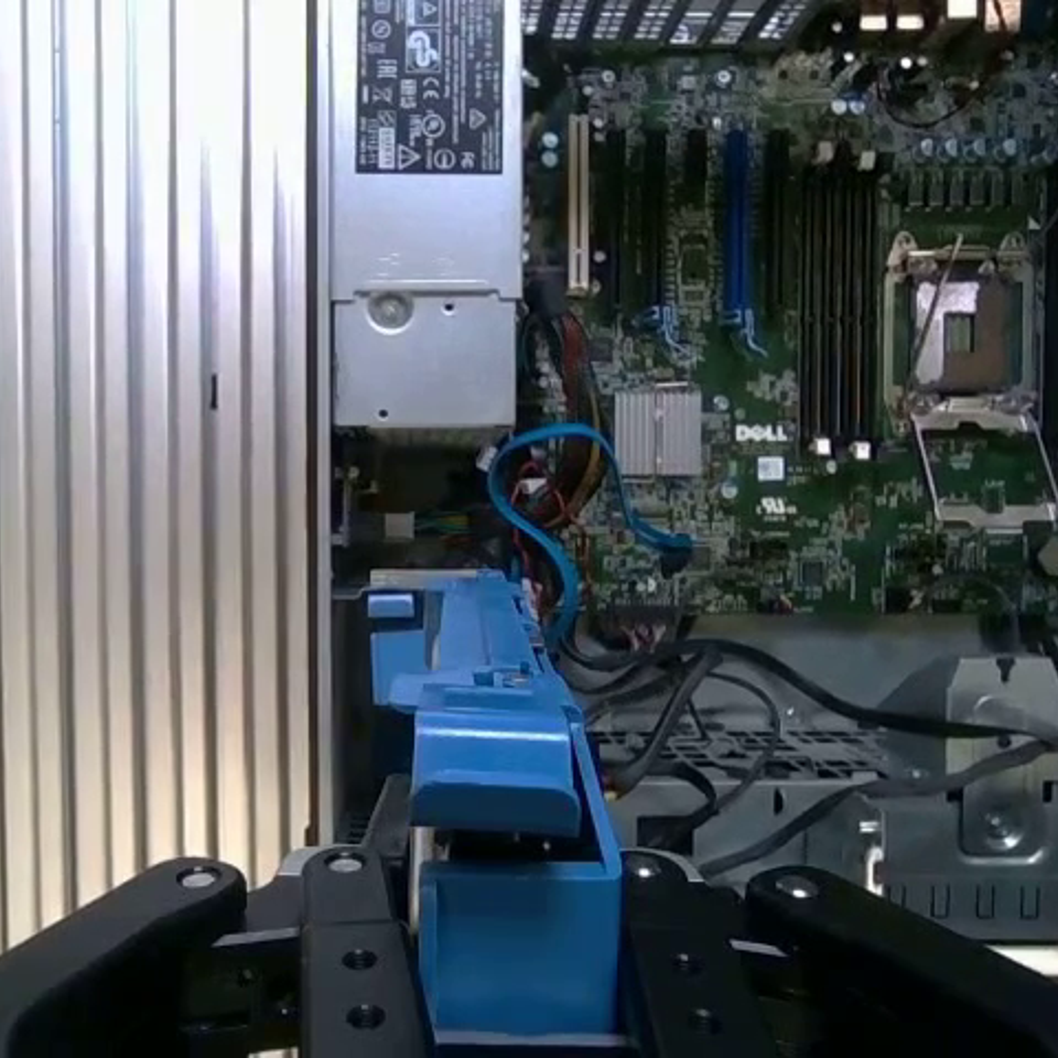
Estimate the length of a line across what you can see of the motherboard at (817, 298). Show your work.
Real span ≈ 28.2 cm
Edges: (817, 49), (817, 611)
Span in pixels = 611 - 49 = 562 px
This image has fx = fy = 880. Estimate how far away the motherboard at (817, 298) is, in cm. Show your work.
Distance = focal length * real span / span in pixels = 880 * 28.2 / 562 = 44.2 cm
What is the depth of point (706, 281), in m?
0.437
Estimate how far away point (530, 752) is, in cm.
11.1
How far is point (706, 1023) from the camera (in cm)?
8.6
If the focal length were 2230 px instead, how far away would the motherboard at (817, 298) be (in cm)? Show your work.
Distance = focal length * real span / span in pixels = 2230 * 28.2 / 562 = 111.9 cm
